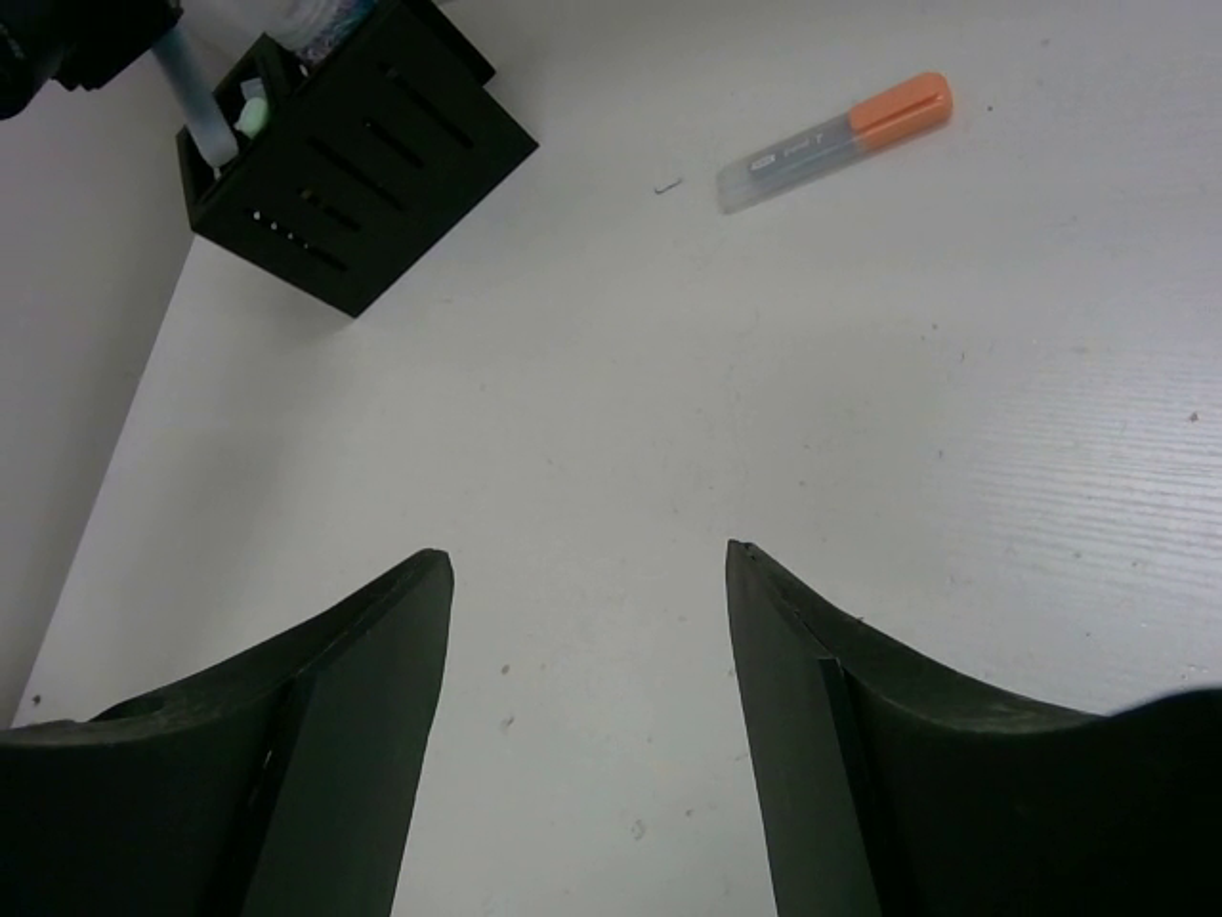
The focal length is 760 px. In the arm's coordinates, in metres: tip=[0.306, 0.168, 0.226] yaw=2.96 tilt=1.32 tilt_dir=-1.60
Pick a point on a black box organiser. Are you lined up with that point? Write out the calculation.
Black box organiser: at (379, 148)
Going straight down, the gripper lands at: (862, 675)
Error right in the picture ≈ -0.225 m
Error up in the picture ≈ 0.322 m
Picture right, in the arm's axes = (cos(yaw), sin(yaw)) = (cos(2.96), sin(2.96)) = (-0.984, 0.181)
Picture up, in the arm's axes = (-sin(yaw), cos(yaw)) = (-0.181, -0.984)
Move = error right · picture right + error up · picture up = -0.225 · (-0.984, 0.181) + 0.322 · (-0.181, -0.984) = (0.163, -0.358) m
Target = tip + move = (0.306, 0.168) + (0.163, -0.358) = (0.469, -0.190) m
Distance to move = √(0.163² + (-0.358)²) = 0.393 m
Lined up (within 0.02 m)? 0.393 ≥ 0.02, so no
